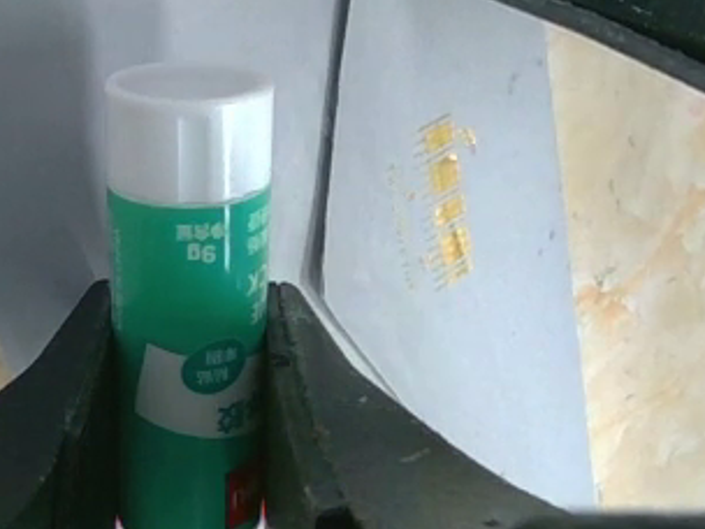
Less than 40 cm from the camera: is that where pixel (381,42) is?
yes
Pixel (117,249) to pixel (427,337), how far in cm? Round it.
9
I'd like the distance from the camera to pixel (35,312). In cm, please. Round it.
14
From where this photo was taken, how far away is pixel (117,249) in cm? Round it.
11
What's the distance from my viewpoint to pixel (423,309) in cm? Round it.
19
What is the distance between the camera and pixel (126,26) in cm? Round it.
14
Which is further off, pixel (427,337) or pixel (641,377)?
pixel (641,377)
